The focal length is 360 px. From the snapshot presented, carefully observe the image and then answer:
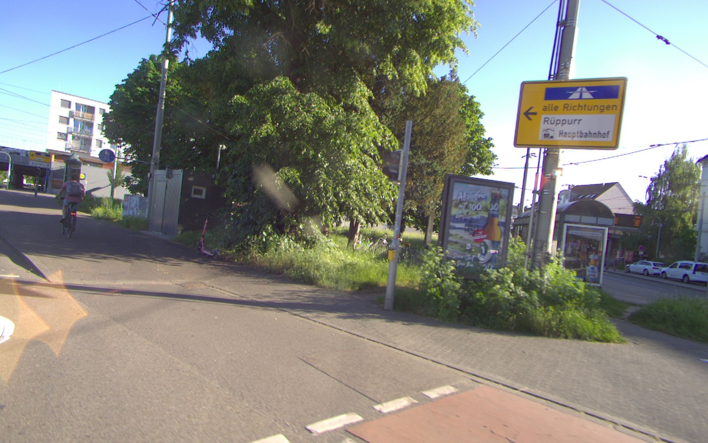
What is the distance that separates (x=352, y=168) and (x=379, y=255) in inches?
190

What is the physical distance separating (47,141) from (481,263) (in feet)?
266

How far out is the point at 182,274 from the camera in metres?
8.21

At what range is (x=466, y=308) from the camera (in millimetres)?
6989

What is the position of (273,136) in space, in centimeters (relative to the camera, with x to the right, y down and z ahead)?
(-211, -234, 933)

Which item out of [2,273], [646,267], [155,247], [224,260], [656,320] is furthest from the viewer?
[646,267]

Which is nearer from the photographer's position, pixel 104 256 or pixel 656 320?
pixel 656 320

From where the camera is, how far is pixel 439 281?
7075mm

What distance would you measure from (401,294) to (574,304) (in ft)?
10.4

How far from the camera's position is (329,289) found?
7970 mm

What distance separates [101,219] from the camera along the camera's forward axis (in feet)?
61.4

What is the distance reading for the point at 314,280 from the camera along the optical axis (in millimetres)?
8436

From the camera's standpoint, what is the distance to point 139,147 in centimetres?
3705

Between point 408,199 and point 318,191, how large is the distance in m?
6.15

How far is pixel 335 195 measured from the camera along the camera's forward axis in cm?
961

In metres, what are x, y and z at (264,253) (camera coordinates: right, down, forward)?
(-2.60, 0.61, 10.42)

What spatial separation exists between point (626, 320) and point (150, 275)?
10.3 meters

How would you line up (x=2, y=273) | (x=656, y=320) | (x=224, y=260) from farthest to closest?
(x=224, y=260) > (x=656, y=320) > (x=2, y=273)

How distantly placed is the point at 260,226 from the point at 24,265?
501cm

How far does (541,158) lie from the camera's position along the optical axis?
7.26 metres

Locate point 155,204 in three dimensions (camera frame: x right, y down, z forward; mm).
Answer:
(-8425, -1083, 15346)

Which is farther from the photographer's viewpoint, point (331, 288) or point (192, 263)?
point (192, 263)

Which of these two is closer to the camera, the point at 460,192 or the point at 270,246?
the point at 460,192
